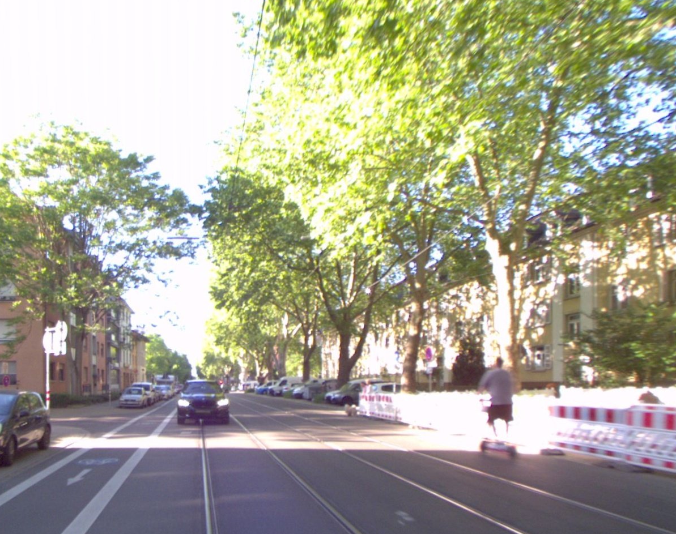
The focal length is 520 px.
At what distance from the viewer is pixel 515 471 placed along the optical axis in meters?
10.2

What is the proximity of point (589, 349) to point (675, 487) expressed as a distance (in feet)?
69.7

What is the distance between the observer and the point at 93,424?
60.9ft

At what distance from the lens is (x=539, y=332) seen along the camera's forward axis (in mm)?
39352

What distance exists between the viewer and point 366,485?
825 centimetres

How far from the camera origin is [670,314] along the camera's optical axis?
30.3m

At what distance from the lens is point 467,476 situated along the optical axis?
9378mm

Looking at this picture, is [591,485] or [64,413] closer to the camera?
[591,485]

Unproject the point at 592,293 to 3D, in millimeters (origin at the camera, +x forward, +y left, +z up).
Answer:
(35023, -13761, -2034)

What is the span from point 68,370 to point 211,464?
32661mm

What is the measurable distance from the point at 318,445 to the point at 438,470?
4116 mm

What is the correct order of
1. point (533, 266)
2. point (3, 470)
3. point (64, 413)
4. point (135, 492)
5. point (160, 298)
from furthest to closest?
point (533, 266) → point (160, 298) → point (64, 413) → point (3, 470) → point (135, 492)

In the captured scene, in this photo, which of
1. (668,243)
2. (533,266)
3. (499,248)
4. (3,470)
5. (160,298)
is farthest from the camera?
(533,266)

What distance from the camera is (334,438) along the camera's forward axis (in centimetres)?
1523

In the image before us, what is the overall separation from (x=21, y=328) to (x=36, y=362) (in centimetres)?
249

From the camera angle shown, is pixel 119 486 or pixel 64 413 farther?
pixel 64 413

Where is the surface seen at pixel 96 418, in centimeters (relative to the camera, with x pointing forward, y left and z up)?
(2138, 1116, -676)

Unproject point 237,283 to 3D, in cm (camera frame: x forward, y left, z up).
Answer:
(4242, 843, -118)

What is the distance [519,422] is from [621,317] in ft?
62.7

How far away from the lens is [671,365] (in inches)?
1040

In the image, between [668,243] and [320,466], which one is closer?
[320,466]

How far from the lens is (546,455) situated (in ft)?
38.8

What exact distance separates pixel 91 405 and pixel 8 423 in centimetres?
2505
